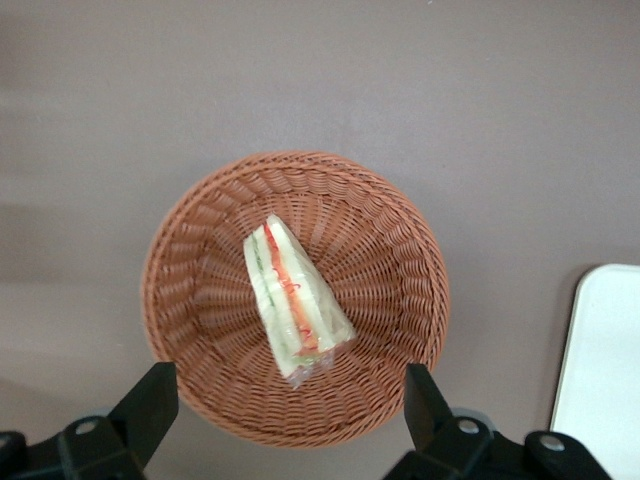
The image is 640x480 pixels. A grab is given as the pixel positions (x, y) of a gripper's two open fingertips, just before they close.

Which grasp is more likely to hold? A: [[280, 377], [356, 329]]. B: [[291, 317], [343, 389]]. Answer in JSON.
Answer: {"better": "A", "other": "slips"}

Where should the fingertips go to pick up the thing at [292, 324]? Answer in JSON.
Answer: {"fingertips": [[263, 345], [331, 292]]}

